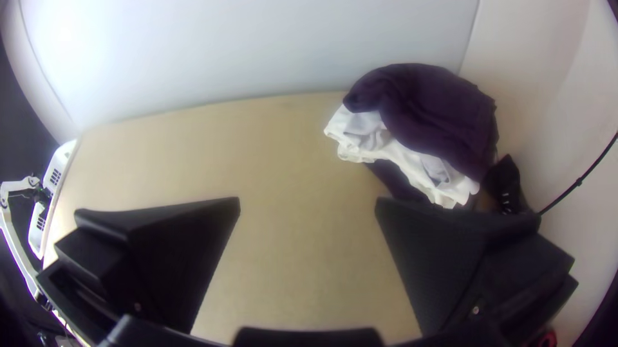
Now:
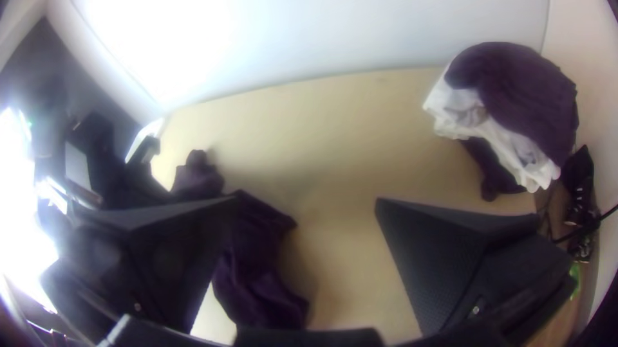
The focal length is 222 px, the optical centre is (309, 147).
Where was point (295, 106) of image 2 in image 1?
[197, 132]
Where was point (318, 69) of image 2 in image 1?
[224, 94]
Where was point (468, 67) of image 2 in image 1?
[369, 90]
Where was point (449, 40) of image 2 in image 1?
[359, 64]
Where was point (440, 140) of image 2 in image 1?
[345, 164]
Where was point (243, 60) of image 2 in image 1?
[153, 81]
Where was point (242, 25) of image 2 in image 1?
[155, 44]
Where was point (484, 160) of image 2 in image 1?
[392, 182]
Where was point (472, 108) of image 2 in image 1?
[375, 131]
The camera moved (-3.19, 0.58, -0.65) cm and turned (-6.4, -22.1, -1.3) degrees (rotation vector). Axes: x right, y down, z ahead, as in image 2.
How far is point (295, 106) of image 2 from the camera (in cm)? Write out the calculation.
In image 1: (197, 132)
Lens distortion: too large to triangulate
Estimated depth: about 57.9 cm
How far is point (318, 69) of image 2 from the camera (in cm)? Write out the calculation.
In image 1: (224, 94)
Lens distortion: too large to triangulate
Estimated depth: about 69.0 cm
